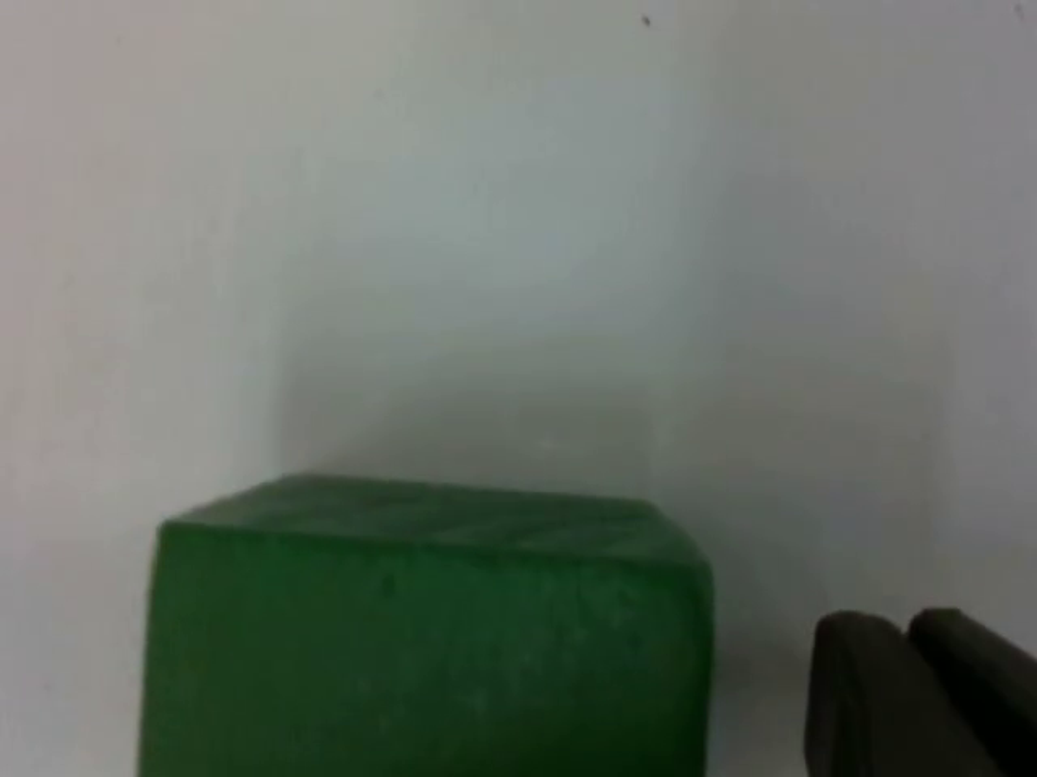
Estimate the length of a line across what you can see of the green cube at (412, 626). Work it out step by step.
Real span ≈ 4.9 cm
Opposite edges: (148, 626), (713, 626)
Apparent span = 713 − 148 = 565 px
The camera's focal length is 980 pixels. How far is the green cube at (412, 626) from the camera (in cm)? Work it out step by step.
Distance = focal length × real span ÷ apparent span = 980 × 4.9 ÷ 565 = 8.5 cm
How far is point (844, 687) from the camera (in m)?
0.102
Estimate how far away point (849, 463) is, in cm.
13.4
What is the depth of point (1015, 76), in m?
0.133
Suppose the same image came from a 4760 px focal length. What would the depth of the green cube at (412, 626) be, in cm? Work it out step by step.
Distance = focal length × real span ÷ apparent span = 4760 × 4.9 ÷ 565 = 41.3 cm
